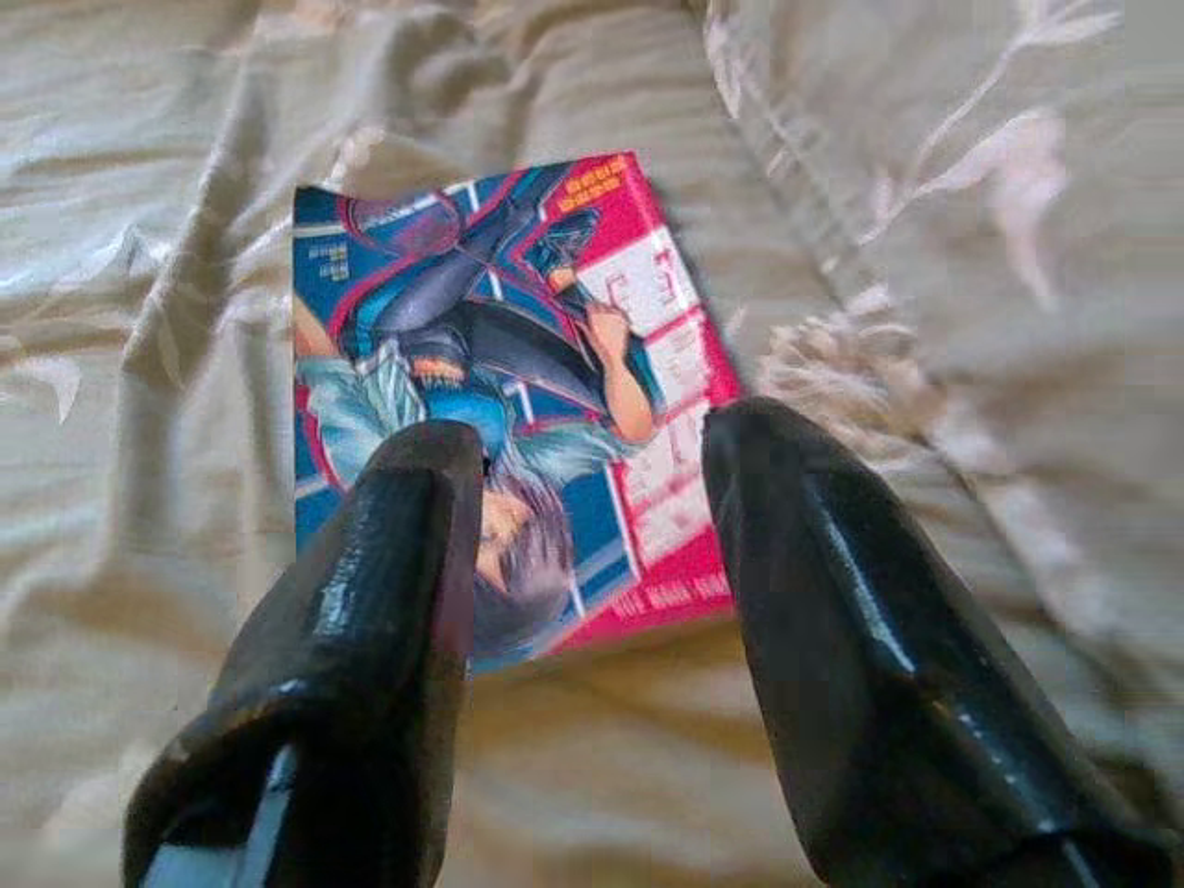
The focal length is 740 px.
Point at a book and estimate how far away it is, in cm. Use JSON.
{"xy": [524, 306], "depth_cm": 27.6}
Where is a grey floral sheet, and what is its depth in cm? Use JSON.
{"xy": [918, 195], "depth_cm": 23.6}
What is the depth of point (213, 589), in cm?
23.5
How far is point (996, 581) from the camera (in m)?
0.205
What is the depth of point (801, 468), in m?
0.075
